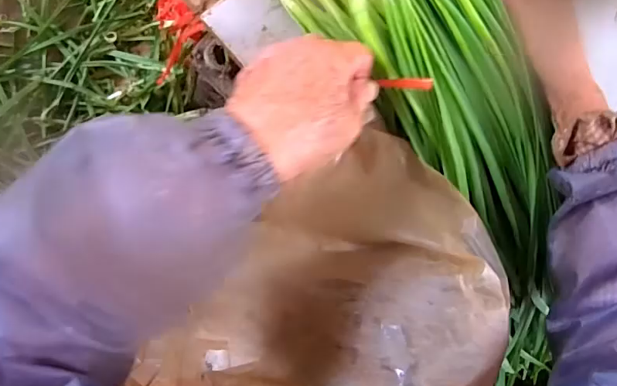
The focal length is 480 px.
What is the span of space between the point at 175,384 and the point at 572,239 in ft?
1.273

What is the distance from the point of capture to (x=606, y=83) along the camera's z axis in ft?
1.522

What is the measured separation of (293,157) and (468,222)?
15.1cm

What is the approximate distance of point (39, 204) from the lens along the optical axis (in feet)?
0.634

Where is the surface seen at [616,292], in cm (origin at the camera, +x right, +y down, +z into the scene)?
(22.6, 7.8, 28.7)

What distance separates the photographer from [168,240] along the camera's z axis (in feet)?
0.684

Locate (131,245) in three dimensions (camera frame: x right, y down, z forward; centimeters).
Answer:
(-8.0, 2.6, 20.6)

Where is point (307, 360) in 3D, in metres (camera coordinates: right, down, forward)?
(0.003, 0.121, 0.328)

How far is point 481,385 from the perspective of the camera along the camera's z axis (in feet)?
0.919

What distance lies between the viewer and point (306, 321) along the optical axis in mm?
328

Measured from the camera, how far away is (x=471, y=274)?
11.11 inches

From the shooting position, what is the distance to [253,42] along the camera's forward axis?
344 mm

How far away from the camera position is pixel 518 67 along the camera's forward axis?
1.059 ft

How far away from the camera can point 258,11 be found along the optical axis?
0.344 meters
